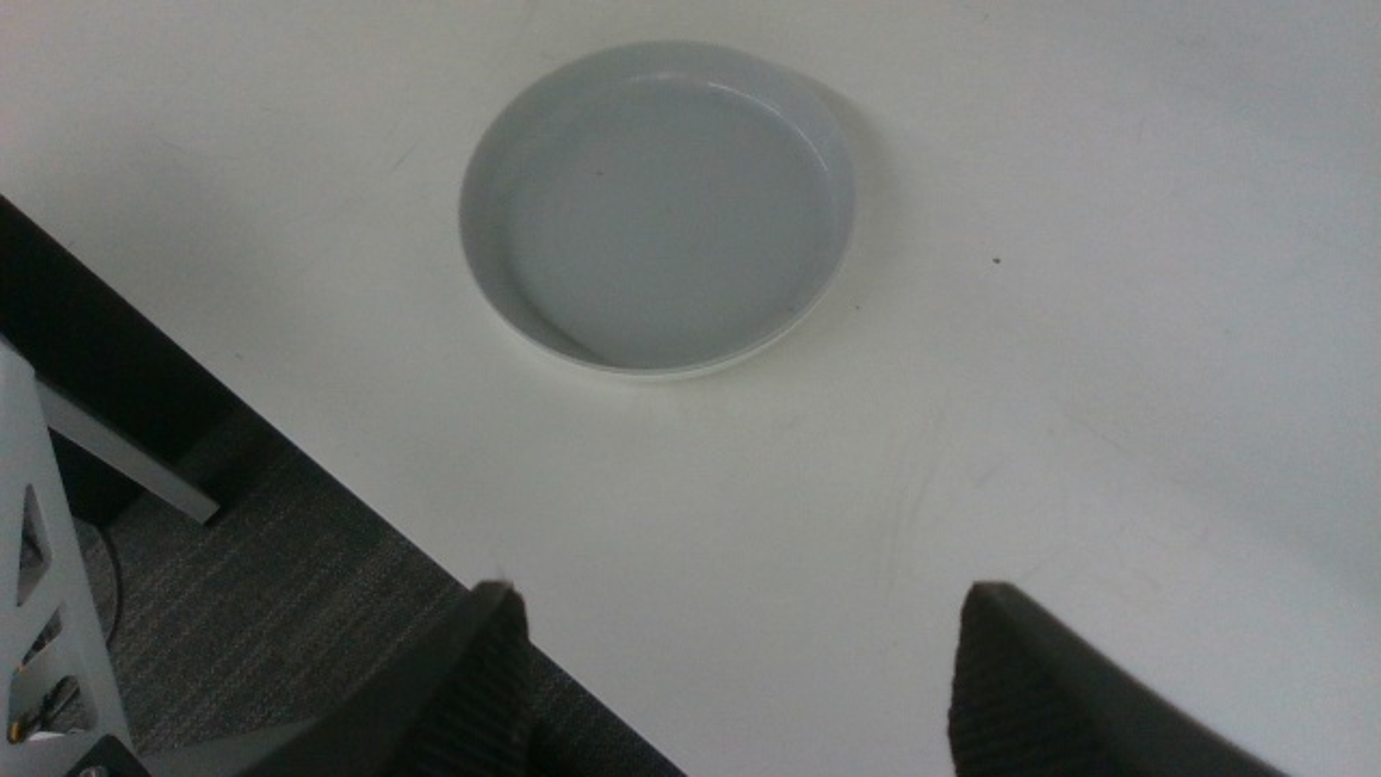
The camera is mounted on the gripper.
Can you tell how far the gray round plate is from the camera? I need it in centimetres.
46.5 cm
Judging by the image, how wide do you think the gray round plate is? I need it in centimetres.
18.0 cm
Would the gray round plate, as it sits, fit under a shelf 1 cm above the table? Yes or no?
no
